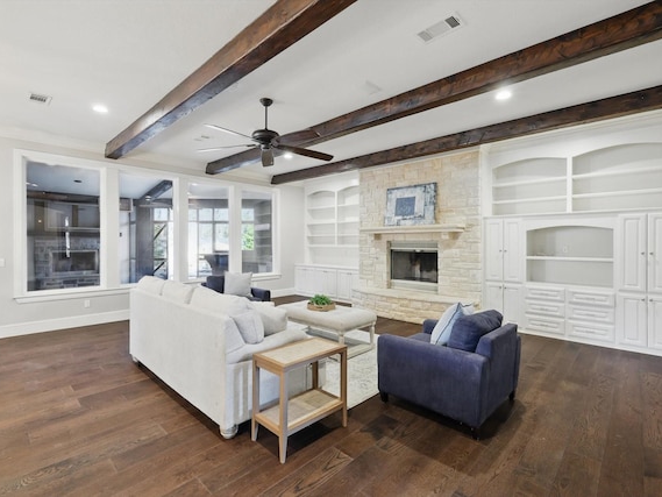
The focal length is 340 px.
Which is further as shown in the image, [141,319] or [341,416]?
[141,319]

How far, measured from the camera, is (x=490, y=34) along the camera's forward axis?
8.79ft

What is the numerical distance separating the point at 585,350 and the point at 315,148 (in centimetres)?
489

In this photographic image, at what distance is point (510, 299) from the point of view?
5308 mm

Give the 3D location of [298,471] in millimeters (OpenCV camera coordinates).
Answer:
(-197, 1349, 2064)

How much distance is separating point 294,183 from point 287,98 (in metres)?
4.86

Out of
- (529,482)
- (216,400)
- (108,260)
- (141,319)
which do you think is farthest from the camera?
(108,260)

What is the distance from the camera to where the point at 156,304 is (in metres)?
3.33

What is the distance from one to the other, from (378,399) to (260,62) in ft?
9.77

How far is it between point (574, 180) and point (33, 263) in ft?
27.1

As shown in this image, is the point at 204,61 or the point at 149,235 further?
the point at 149,235

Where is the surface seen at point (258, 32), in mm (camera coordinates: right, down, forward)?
(-517, -1548, 2451)

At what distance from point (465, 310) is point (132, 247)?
6432mm

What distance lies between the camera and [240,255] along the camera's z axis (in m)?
7.70

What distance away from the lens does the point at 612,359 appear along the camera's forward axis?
4049 mm

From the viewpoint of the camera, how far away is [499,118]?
446 cm

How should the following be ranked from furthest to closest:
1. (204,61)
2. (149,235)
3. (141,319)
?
(149,235), (141,319), (204,61)

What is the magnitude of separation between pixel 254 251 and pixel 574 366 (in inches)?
266

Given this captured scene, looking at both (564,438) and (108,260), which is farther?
(108,260)

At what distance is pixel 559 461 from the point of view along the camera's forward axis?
7.17 ft

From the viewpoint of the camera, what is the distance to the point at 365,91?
368 centimetres

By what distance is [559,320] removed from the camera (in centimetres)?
485

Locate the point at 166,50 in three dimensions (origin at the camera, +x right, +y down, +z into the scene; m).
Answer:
(-1.39, -1.68, 2.90)
